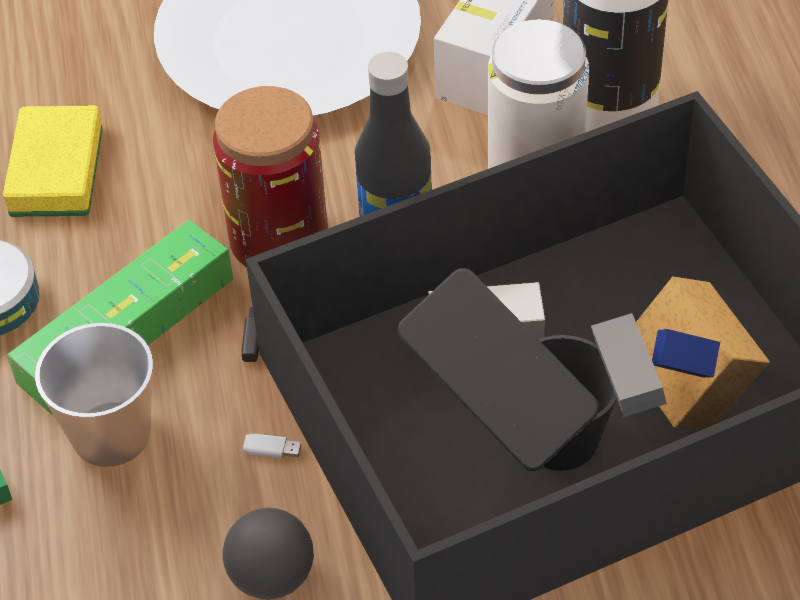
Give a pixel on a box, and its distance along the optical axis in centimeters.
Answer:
(707,322), 143.2 centimeters

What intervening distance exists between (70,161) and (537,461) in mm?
529

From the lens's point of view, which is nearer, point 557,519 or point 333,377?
point 557,519

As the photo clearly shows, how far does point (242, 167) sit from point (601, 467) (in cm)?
36.6

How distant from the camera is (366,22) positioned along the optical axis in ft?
5.840

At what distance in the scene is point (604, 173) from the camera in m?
1.559

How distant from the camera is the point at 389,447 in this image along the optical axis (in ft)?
4.841

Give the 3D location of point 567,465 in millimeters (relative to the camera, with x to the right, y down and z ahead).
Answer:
(128, 127, 1448)

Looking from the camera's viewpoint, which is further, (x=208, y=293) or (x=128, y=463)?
(x=208, y=293)

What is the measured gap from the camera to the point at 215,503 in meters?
1.452

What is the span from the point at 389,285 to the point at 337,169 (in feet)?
0.564

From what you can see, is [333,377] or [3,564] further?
[333,377]

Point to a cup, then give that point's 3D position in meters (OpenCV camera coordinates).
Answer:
(99, 384), at (-0.238, 0.067, 1.496)

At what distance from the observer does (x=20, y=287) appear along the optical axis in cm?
155.0

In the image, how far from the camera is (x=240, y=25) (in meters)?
1.785

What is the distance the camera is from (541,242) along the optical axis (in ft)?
5.214

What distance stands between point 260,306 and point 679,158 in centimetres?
38.7

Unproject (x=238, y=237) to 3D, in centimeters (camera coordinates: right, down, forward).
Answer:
(-13.4, -5.2, 156.7)

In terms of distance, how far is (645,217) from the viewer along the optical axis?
161.7cm
